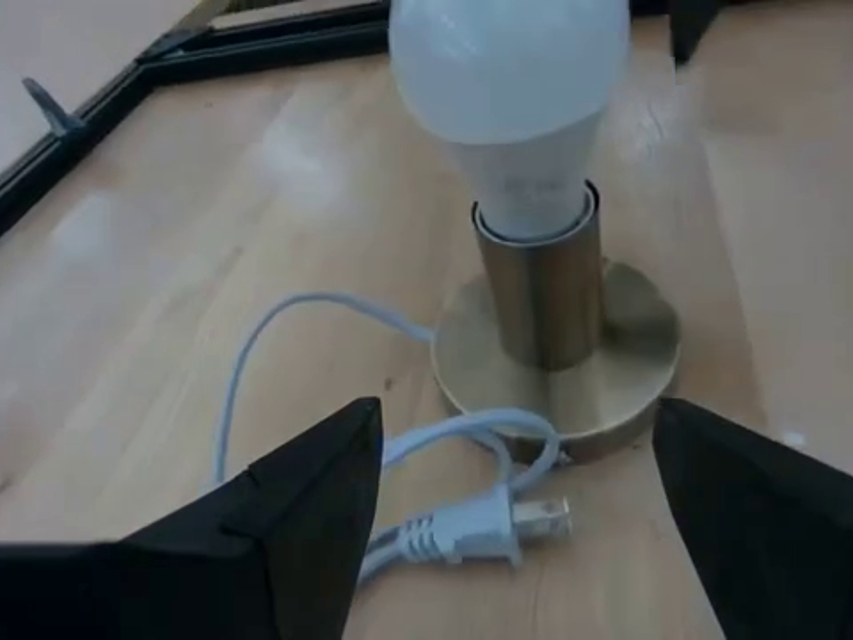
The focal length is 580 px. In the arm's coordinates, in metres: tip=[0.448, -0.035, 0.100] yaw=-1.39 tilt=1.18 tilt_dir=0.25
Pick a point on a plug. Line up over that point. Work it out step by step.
Plug: pixel (489, 523)
Where the gripper would land: (549, 611)
Error right in the picture ≈ -0.015 m
Error up in the picture ≈ 0.021 m
Picture right, in the arm's axes = (cos(yaw), sin(yaw)) = (cos(-1.39), sin(-1.39)) = (0.180, -0.984)
Picture up, in the arm's axes = (-sin(yaw), cos(yaw)) = (0.984, 0.180)
Move = error right × picture right + error up × picture up = -0.015 × (0.180, -0.984) + 0.021 × (0.984, 0.180) = (0.018, 0.019) m
New position = tip + move = (0.448, -0.035) + (0.018, 0.019) = (0.466, -0.016) m
Distance to move = √(0.018² + 0.019²) = 0.026 m
Lined up before the move (within 0.02 m)? 0.026 ≥ 0.02, so no
